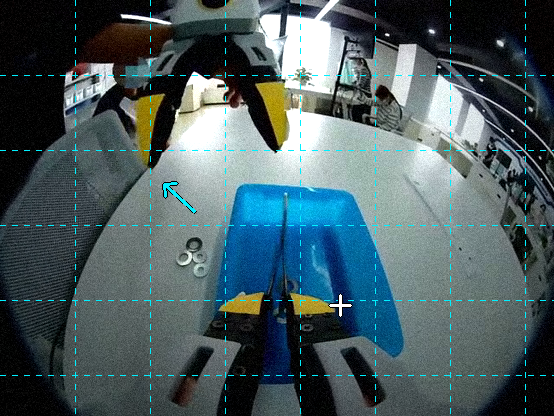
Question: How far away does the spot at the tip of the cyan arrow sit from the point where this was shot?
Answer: 25.7 cm

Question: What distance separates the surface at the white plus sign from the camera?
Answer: 14.7 cm

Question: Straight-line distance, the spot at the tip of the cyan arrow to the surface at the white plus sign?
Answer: 29.8 cm

